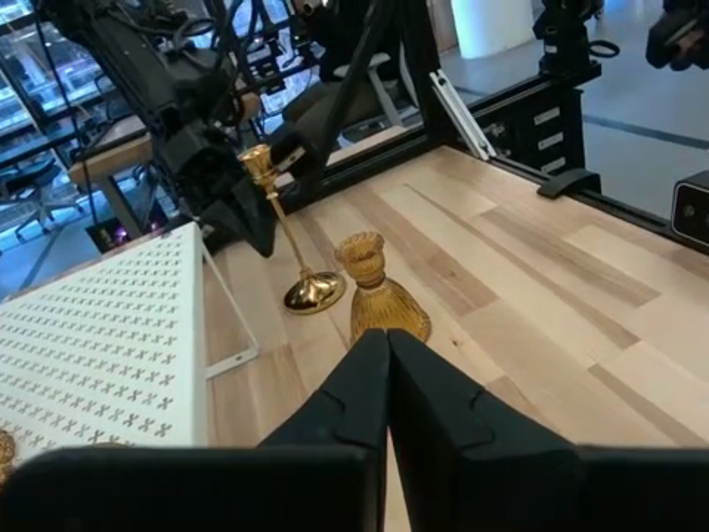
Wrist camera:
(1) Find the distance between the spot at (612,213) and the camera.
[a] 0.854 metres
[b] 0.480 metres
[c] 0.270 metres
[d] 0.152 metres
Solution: b
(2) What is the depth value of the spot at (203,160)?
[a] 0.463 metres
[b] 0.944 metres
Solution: a
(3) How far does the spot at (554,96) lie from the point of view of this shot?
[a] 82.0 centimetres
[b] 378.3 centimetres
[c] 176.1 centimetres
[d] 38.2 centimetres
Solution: a
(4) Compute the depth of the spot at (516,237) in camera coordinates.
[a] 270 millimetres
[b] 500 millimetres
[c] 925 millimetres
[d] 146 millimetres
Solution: b
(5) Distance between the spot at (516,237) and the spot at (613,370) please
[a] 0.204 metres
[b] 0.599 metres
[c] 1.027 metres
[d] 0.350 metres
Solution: a
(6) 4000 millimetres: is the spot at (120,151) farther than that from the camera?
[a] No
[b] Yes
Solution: a
